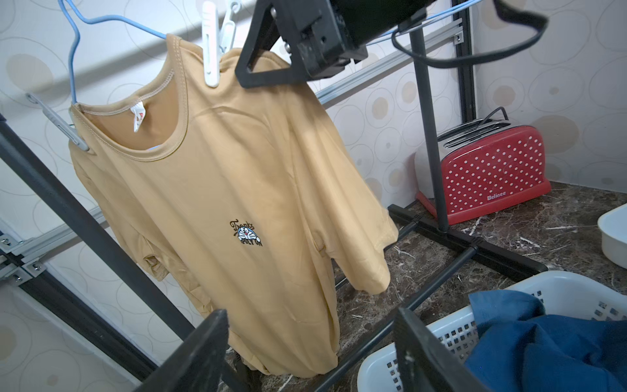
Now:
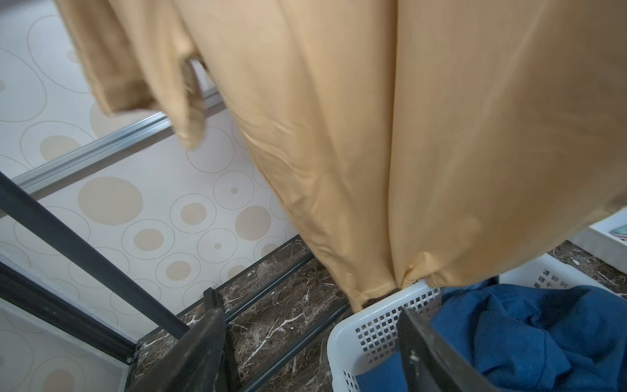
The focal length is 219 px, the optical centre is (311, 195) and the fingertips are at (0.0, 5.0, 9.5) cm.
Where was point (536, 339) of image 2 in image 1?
[597, 380]
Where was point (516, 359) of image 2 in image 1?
out of view
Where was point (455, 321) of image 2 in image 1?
[497, 356]
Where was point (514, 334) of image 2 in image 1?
[569, 373]
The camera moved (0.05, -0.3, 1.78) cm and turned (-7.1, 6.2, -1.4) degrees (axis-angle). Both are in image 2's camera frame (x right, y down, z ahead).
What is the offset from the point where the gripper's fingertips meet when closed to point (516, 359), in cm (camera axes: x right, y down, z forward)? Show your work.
Match in image 1: out of view, so can't triangulate
Estimated depth ≈ 21.2 cm
Right of the camera ≈ 19.9 cm
Down from the camera ≈ 14.9 cm
Offset = (right, down, depth) - fingertips = (19.9, 14.9, 21.2) - (0.0, 5.0, 9.5) = (19.9, 9.9, 11.7) cm
Would closing now pinch that exact spot? no
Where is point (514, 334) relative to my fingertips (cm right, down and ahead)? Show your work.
Match in image 1: (569, 373)
Lens distortion: small, but non-square pixels can throw off triangulation
Estimated depth ≈ 22.2 cm
Right of the camera ≈ 20.6 cm
Down from the camera ≈ 13.2 cm
Offset = (right, down, depth) - fingertips = (20.6, 13.2, 22.2) - (0.0, 5.0, 9.5) = (20.6, 8.2, 12.7) cm
Would closing now pinch that exact spot? no
